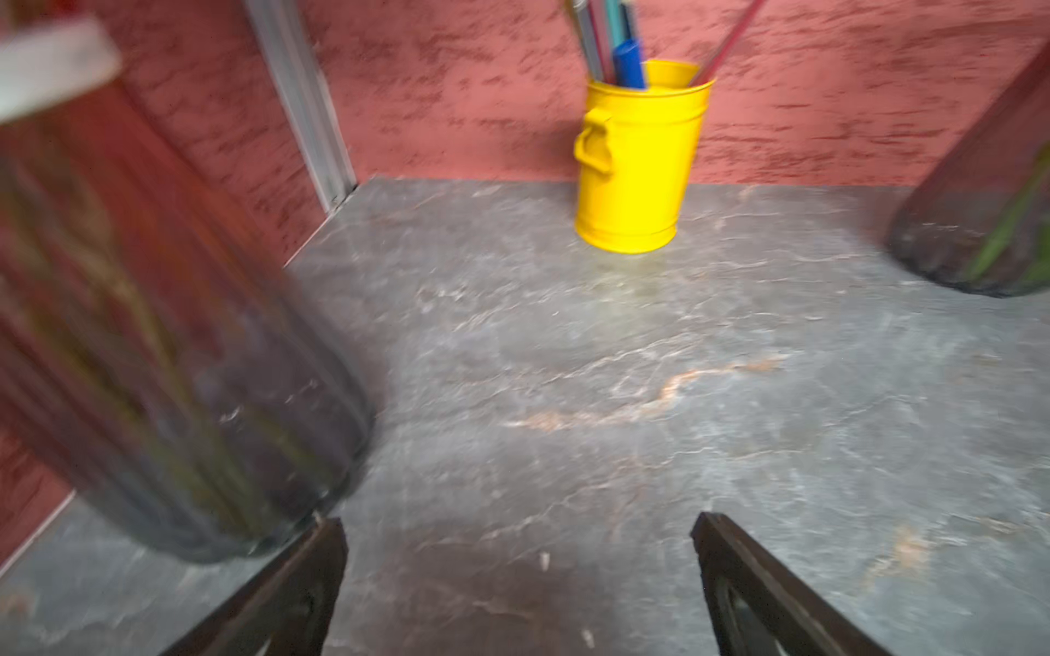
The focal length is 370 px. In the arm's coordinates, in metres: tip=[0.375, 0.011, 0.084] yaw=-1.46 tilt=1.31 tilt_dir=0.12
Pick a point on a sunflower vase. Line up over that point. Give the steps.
Sunflower vase: pixel (170, 369)
Spot straight below the gripper: (524, 614)
Gap right in the picture ≈ -0.108 m
Gap up in the picture ≈ 0.039 m
Picture right, in the arm's axes = (cos(yaw), sin(yaw)) = (cos(-1.46), sin(-1.46)) = (0.111, -0.994)
Picture up, in the arm's axes = (-sin(yaw), cos(yaw)) = (0.994, 0.111)
Move = gap right × picture right + gap up × picture up = -0.108 × (0.111, -0.994) + 0.039 × (0.994, 0.111) = (0.027, 0.112) m
New position = tip + move = (0.375, 0.011) + (0.027, 0.112) = (0.402, 0.123) m
Length of the move = √(0.027² + 0.112²) = 0.115 m
Lined up to begin with (within 0.02 m)? 0.115 ≥ 0.02, so no
